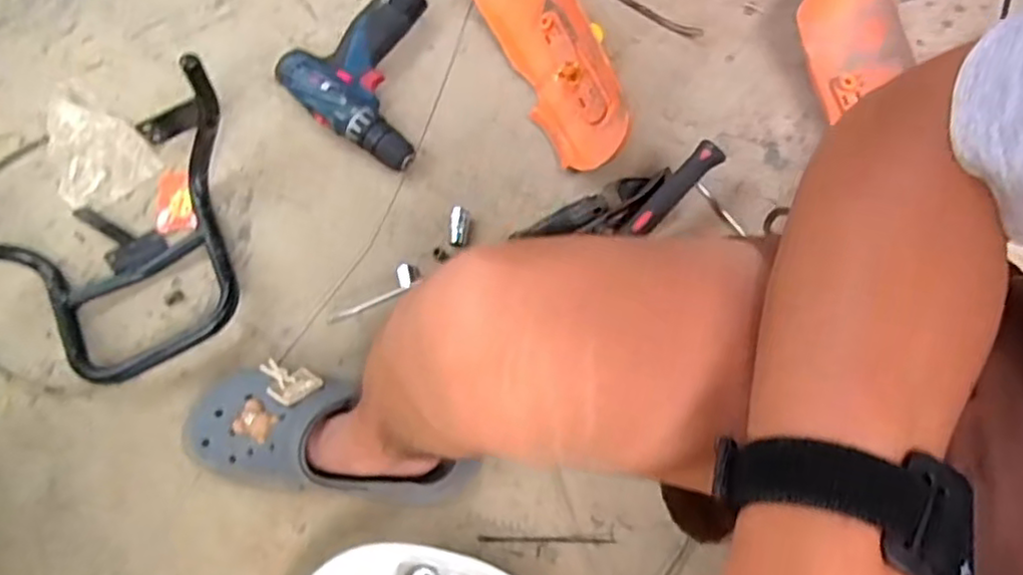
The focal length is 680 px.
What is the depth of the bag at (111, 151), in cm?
76.3
